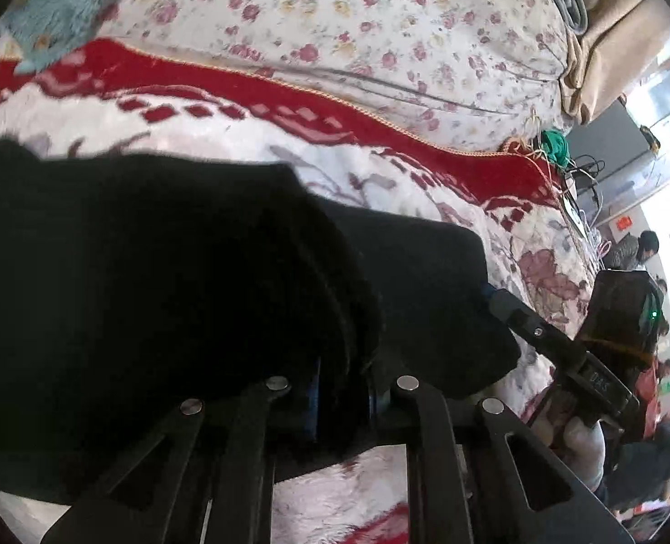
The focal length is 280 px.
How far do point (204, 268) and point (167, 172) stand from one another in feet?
0.16

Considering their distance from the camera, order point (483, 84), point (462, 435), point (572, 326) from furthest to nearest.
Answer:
point (483, 84) > point (572, 326) > point (462, 435)

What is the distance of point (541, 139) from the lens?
1.737ft

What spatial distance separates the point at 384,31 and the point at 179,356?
0.42 m

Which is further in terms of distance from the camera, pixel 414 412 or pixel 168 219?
pixel 168 219

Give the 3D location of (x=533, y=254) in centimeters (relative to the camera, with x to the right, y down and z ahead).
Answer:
(35.5, -3.0, 41.0)

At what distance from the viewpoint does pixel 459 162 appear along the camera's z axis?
45.9 centimetres

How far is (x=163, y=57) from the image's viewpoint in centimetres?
19.6

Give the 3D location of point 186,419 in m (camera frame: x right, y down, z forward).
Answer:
(-0.041, 0.041, 0.061)

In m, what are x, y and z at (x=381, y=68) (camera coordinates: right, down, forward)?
(0.063, -0.276, 0.302)

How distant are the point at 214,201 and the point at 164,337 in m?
0.06

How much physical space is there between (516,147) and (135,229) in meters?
0.67

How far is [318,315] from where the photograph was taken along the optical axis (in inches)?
3.95

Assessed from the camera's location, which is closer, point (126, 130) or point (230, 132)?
point (126, 130)

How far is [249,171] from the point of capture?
0.429 ft

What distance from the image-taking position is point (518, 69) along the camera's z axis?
395 mm

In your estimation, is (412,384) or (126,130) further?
(126,130)

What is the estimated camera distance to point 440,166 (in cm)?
41.2

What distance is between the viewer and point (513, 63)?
385 millimetres

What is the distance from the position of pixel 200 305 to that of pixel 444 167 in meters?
0.44

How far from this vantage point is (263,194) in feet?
0.40

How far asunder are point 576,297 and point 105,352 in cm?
58.1

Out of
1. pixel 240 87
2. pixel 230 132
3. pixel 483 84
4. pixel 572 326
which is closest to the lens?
pixel 230 132
